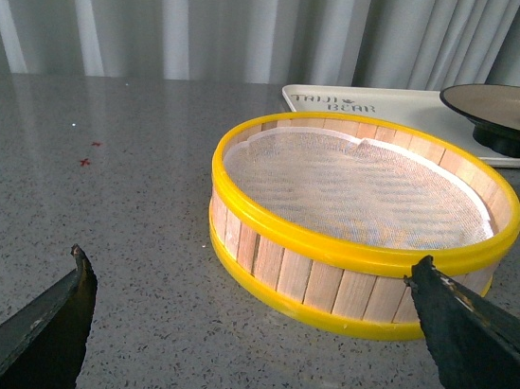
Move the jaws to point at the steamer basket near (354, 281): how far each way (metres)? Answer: 0.068 m to the right and 0.076 m down to line up with the steamer basket near (354, 281).
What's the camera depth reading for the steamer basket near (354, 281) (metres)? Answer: That's 0.209 m.
